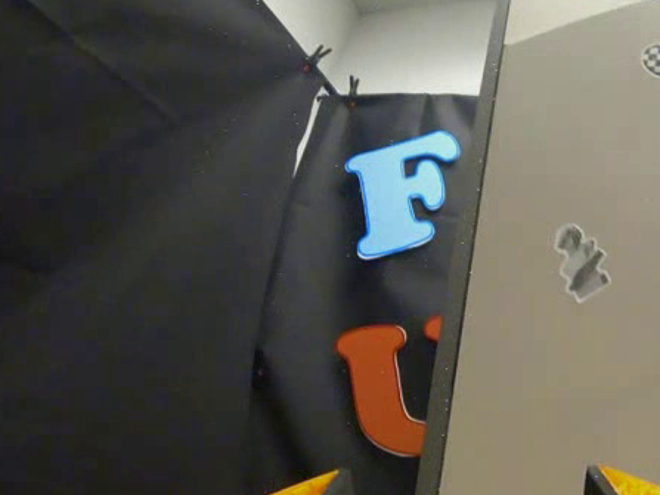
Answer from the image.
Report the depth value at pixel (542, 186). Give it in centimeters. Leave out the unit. 33.0
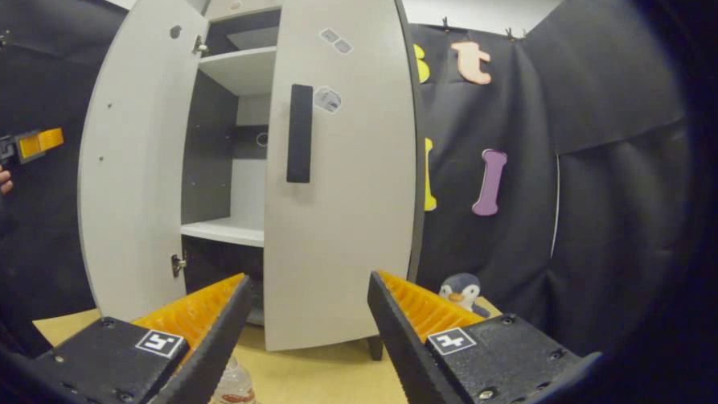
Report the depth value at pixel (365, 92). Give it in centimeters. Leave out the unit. 36.9
